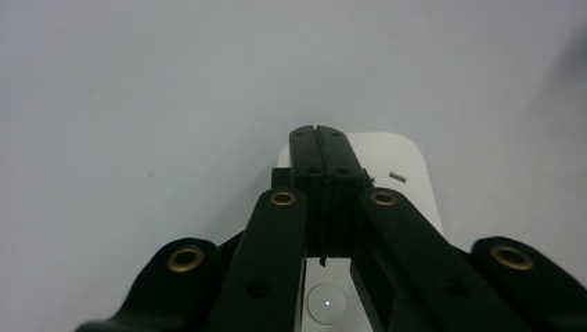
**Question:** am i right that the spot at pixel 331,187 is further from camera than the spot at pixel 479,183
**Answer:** No.

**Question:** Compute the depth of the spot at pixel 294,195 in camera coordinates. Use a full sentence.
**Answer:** The camera sees the spot at pixel 294,195 at a depth of 7.9 cm.

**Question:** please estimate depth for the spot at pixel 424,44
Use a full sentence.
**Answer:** Looking through the camera, the spot at pixel 424,44 is about 21.3 cm away.

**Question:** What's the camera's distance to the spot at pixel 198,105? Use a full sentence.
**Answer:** The range from the camera to the spot at pixel 198,105 is 19.0 cm.

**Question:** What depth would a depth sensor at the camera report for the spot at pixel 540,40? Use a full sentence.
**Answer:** The range from the camera to the spot at pixel 540,40 is 21.3 cm.

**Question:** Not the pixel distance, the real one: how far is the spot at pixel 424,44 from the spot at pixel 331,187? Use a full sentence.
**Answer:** A straight line from the spot at pixel 424,44 to the spot at pixel 331,187 would be 17.8 cm long.

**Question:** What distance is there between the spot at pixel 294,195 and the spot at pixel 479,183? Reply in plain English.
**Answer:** Straight-line distance, the spot at pixel 294,195 to the spot at pixel 479,183: 13.5 cm.

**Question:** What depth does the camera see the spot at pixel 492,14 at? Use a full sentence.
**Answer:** The spot at pixel 492,14 is at a depth of 22.6 cm.

